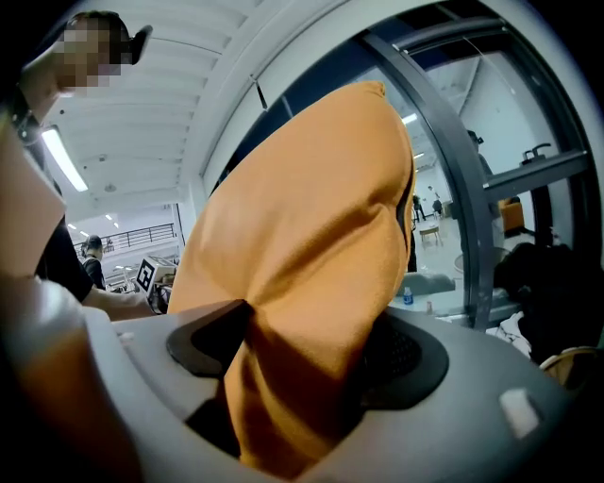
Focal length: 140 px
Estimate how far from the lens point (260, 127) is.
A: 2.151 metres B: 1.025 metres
B
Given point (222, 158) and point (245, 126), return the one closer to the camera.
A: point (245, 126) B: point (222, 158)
A
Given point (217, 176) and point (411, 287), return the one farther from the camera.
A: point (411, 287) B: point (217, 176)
B
